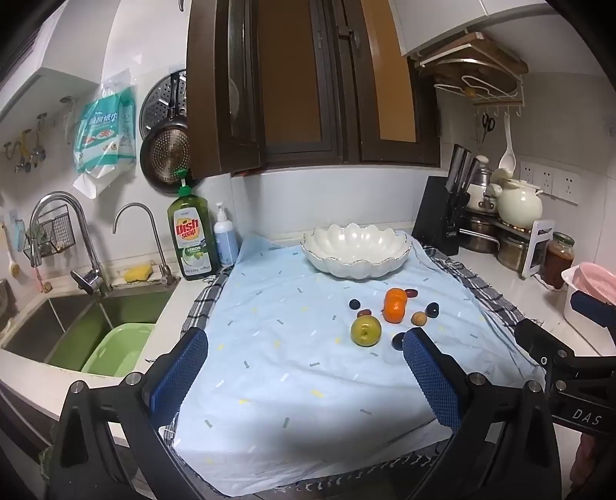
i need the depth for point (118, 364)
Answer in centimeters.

52.7 centimeters

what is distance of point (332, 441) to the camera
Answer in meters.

0.203 meters

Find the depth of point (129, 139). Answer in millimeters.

478 millimeters

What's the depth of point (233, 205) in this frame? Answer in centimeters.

65.3 centimeters

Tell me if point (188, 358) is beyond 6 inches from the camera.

No

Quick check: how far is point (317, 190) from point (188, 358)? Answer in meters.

0.653 meters

